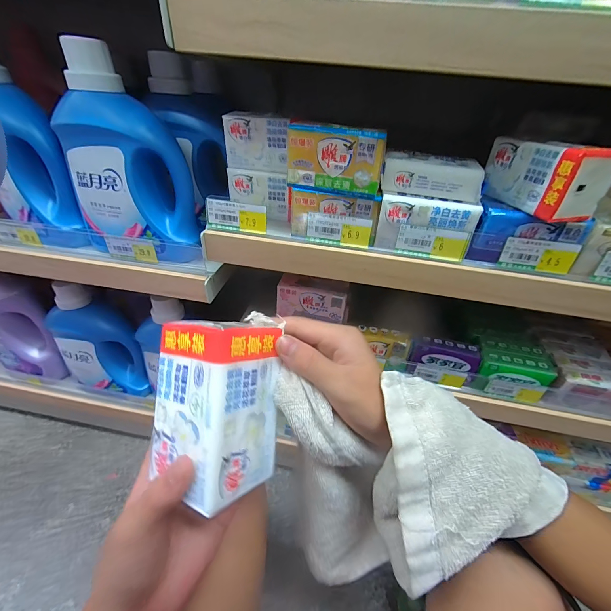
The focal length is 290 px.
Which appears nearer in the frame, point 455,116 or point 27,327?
point 455,116

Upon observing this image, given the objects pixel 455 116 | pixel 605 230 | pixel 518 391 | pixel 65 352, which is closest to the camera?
pixel 605 230

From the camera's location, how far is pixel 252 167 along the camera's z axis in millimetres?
406

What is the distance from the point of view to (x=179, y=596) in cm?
20.7

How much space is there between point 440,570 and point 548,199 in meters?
0.334

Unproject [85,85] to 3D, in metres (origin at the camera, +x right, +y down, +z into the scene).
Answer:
(-0.274, -0.276, 0.367)

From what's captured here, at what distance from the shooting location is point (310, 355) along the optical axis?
0.681 ft

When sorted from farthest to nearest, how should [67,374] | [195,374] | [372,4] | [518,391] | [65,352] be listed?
[67,374] → [65,352] → [518,391] → [372,4] → [195,374]

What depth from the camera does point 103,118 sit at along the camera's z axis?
1.224ft

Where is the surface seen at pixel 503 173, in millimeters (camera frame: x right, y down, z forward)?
(232, -155, 333)

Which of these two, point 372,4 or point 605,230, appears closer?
point 372,4

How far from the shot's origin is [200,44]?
0.891 feet

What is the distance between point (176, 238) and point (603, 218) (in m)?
0.550

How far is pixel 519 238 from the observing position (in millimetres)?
328

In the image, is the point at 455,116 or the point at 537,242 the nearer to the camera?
the point at 537,242

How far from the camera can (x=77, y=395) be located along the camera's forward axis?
788 millimetres

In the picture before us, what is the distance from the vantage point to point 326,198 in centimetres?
34.6

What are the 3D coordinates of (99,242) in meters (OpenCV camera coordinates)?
(-0.329, -0.103, 0.475)

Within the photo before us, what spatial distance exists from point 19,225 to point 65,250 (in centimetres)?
8.1

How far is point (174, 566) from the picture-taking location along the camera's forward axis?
0.203 meters

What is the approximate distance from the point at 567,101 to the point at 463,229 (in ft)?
1.053

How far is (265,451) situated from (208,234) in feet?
0.924

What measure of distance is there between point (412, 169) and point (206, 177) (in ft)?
1.139
